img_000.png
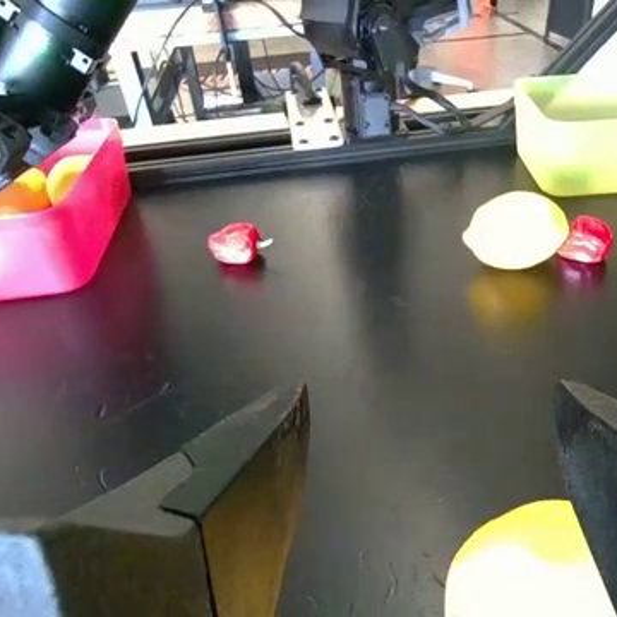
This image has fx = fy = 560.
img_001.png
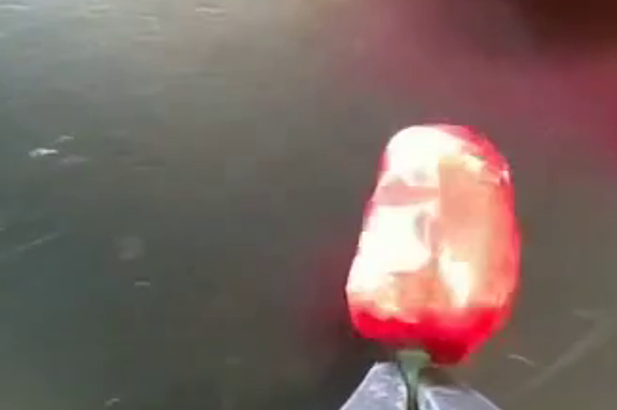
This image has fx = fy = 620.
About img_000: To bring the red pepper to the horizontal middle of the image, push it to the left.
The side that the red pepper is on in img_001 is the right.
